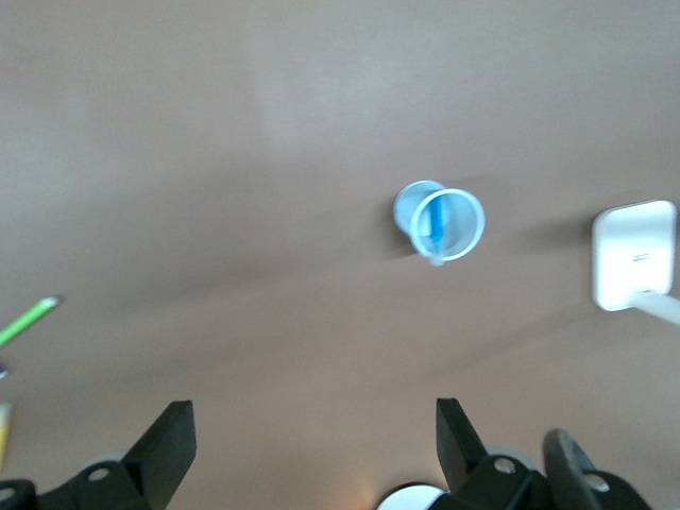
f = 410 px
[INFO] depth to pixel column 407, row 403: 0.69 m.
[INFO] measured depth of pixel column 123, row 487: 0.10 m.
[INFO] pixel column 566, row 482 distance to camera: 0.10 m.
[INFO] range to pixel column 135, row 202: 0.54 m.
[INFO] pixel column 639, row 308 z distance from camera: 0.68 m.
